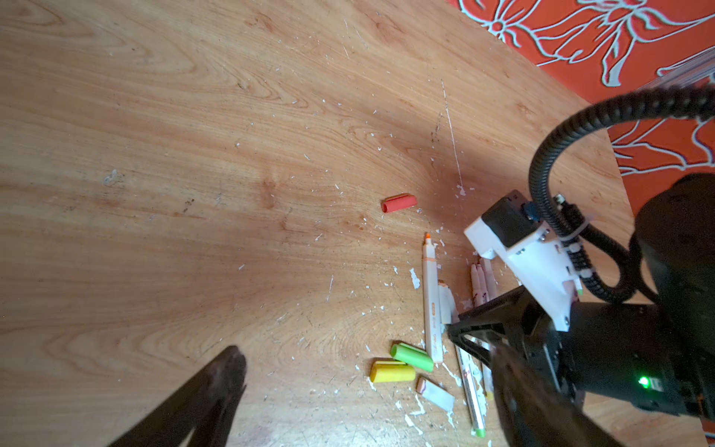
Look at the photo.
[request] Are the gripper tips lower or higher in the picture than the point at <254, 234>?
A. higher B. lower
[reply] B.
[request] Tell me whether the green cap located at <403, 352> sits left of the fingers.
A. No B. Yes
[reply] A.
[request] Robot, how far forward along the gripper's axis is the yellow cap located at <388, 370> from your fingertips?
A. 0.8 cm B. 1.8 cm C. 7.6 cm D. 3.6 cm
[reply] C.
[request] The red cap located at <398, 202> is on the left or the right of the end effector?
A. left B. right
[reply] B.
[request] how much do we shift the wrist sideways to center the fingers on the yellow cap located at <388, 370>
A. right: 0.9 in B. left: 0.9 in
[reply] A.
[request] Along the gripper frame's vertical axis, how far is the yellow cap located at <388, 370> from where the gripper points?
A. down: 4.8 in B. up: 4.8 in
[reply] A.
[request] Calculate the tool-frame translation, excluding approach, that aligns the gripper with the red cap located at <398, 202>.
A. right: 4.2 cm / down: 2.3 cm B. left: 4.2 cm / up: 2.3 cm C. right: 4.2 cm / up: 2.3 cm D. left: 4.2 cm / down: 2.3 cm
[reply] A.
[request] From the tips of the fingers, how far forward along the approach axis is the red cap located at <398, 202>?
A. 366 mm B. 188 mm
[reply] B.
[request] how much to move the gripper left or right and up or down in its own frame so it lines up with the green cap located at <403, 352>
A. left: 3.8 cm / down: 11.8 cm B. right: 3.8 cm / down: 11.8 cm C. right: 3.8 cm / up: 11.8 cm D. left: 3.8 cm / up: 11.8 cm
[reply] B.
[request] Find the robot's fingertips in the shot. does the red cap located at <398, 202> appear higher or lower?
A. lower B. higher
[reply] B.
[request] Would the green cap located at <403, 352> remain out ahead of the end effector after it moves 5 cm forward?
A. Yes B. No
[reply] A.
